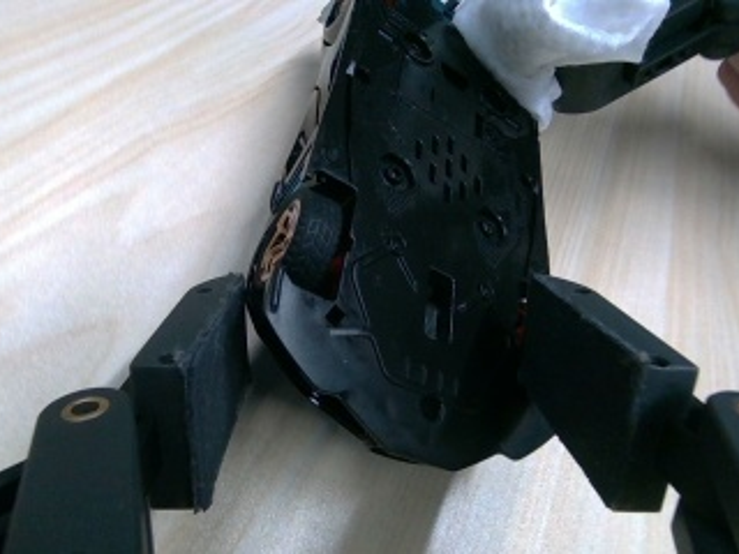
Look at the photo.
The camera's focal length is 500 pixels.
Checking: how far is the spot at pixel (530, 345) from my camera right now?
9.2 centimeters
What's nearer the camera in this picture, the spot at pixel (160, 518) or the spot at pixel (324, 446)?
the spot at pixel (160, 518)
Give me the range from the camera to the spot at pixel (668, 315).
16.8 centimeters
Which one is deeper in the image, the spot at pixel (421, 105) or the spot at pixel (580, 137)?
the spot at pixel (580, 137)
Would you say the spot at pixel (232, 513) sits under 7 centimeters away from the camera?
no
